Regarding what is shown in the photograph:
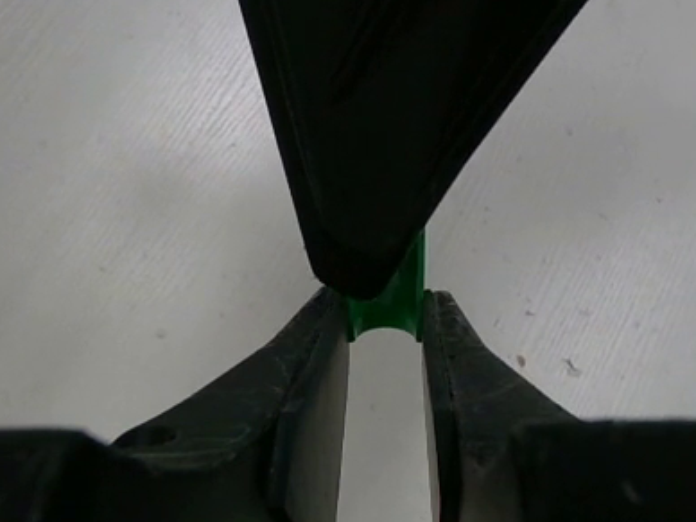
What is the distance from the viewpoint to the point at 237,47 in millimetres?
358

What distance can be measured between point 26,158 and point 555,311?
0.875 ft

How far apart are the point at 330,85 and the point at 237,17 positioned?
27.4 cm

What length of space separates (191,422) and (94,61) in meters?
0.305

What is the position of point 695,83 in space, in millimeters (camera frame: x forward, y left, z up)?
(399, -208, 106)

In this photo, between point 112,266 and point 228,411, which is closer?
point 228,411

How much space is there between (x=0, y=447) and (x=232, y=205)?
12.27 inches

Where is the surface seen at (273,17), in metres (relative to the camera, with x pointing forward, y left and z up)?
(0.106, 0.011, 0.037)

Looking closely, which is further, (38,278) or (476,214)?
(476,214)

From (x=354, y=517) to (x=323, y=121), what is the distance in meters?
0.255

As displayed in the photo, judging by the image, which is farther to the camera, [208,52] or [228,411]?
[208,52]

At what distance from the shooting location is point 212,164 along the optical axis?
345 millimetres

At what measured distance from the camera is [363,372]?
33.8 centimetres

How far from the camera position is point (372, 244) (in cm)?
11.9

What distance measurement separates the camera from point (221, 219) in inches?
13.42

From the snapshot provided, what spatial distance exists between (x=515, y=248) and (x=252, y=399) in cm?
29.1

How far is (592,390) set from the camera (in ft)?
1.163

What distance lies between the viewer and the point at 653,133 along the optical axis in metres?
0.388

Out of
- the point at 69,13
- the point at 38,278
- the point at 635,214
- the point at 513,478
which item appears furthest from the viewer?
the point at 635,214

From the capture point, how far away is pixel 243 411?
0.085m

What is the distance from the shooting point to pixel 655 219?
378 mm

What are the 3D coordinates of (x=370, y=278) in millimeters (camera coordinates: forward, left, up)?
(123, -4, -3)

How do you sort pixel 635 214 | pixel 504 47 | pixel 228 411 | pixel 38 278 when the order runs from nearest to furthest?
pixel 228 411, pixel 504 47, pixel 38 278, pixel 635 214
